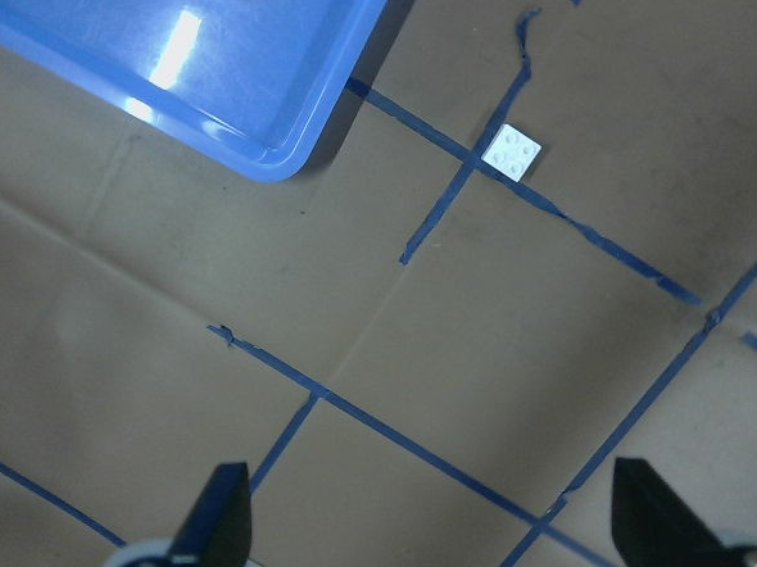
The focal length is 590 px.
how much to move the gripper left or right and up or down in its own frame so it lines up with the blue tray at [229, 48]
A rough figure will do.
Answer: Shift 135 mm to the left and 195 mm up.
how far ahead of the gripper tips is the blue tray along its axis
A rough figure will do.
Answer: The blue tray is 325 mm ahead.
